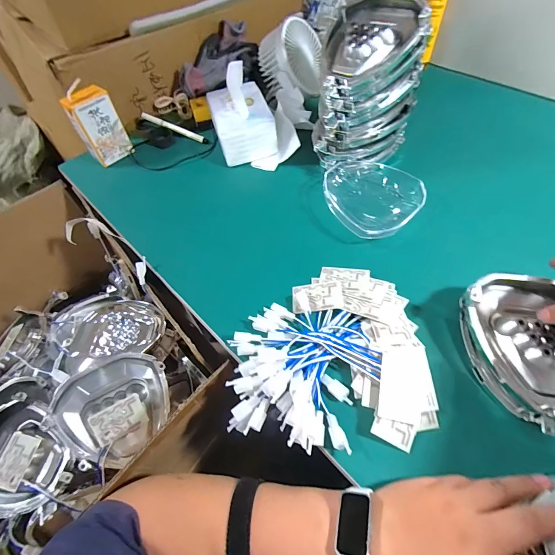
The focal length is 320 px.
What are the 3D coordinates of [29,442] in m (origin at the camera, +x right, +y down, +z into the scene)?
(-0.321, 0.214, 0.418)

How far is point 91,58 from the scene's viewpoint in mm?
551

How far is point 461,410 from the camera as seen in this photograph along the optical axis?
0.315 meters

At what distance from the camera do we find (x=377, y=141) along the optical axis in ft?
1.623

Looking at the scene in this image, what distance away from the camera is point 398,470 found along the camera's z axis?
29.1 centimetres

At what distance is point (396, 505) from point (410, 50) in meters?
0.488

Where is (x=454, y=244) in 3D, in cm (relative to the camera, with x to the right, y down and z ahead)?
(34.3, -6.4, 62.4)

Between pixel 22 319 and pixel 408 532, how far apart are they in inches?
25.59

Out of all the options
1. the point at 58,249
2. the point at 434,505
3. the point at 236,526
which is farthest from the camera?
the point at 58,249

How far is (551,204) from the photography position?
1.784 feet

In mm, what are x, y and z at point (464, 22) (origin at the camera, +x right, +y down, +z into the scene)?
(390, -533, 673)

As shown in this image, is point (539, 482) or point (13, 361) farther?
point (13, 361)

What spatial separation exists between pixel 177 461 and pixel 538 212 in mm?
701

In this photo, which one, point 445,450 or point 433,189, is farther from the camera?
point 433,189

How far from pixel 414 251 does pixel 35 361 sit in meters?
0.690

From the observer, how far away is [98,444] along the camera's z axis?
0.400 metres

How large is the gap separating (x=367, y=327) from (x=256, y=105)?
414mm

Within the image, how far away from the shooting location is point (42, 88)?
35.78 inches

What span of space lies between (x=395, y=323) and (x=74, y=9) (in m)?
0.664

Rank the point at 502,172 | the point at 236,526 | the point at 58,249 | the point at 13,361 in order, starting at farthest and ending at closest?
the point at 58,249 > the point at 502,172 > the point at 13,361 > the point at 236,526

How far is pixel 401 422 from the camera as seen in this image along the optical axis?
30.2 cm

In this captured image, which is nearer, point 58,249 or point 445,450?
point 445,450

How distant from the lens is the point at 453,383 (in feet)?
1.089
